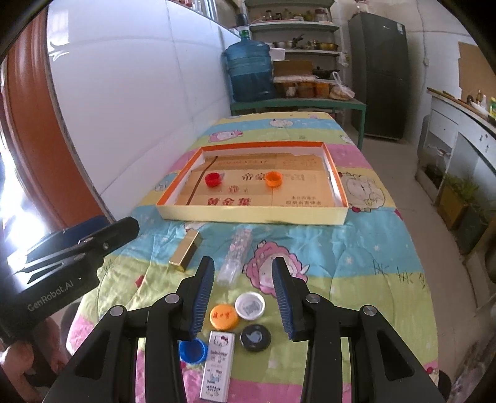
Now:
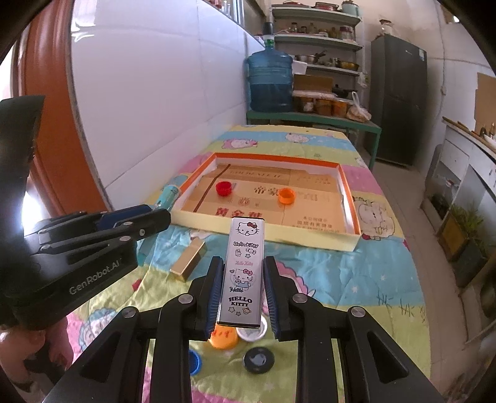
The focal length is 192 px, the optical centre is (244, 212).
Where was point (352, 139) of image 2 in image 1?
[339, 118]
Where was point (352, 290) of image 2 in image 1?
[346, 261]
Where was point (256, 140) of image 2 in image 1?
[241, 130]
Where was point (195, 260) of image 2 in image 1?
[191, 250]
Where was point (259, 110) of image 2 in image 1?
[243, 101]
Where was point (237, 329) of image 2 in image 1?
[236, 309]
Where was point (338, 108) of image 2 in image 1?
[320, 89]
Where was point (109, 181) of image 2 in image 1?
[104, 188]
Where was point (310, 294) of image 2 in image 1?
[304, 270]
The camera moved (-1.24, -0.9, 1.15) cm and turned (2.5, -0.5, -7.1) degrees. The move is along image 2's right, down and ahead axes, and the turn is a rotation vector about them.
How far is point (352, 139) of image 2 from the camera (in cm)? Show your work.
Match in image 1: (339, 118)
Lens distortion: too large to triangulate
Depth by eye: about 185.6 cm
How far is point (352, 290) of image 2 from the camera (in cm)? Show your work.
Match in image 1: (346, 261)
Lens distortion: too large to triangulate
Depth by eye: about 19.4 cm
